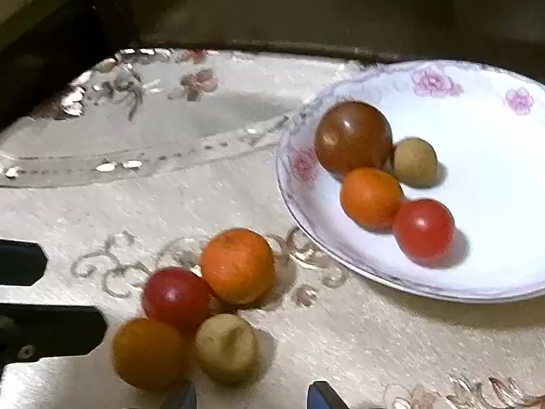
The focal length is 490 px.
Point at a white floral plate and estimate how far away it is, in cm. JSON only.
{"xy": [539, 180], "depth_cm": 22.9}
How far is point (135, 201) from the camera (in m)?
0.293
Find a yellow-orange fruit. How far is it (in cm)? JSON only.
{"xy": [148, 353], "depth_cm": 19.2}
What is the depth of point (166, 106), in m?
0.352
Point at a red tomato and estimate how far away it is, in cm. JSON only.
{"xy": [176, 299], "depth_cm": 21.0}
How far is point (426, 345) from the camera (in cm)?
19.8
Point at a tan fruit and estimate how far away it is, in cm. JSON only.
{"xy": [226, 348], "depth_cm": 19.6}
